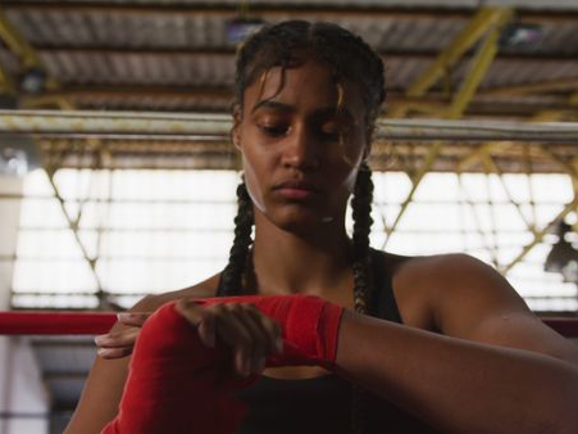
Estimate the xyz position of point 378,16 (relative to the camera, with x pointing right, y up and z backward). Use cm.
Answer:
(74, 166, -683)

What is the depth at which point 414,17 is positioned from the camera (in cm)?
684

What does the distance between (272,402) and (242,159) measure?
0.37 meters

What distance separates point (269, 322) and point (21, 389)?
12.3m

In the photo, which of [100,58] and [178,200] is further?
[178,200]

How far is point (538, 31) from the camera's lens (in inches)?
245

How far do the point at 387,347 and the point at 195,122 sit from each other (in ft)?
2.12

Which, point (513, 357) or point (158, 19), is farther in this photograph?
point (158, 19)

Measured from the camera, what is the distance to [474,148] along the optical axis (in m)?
9.87

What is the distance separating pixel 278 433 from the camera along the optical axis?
1.11m

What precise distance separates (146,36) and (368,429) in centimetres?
690

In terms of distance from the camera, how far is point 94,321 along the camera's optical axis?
129 cm

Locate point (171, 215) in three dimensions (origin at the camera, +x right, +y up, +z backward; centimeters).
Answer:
(-164, 3, -1136)

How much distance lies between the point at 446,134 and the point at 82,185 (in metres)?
10.3

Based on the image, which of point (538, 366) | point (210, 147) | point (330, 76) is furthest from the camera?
point (210, 147)

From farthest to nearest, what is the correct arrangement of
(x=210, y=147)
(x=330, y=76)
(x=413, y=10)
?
(x=210, y=147), (x=413, y=10), (x=330, y=76)

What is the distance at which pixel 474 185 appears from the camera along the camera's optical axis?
11507 millimetres

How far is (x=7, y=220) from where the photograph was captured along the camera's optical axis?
1113cm

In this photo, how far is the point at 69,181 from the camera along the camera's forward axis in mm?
11205

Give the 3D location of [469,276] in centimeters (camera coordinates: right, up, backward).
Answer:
(25, -8, -114)

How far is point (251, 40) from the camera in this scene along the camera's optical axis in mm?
1290

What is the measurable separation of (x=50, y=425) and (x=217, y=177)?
400 cm

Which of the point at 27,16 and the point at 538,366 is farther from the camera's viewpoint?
the point at 27,16
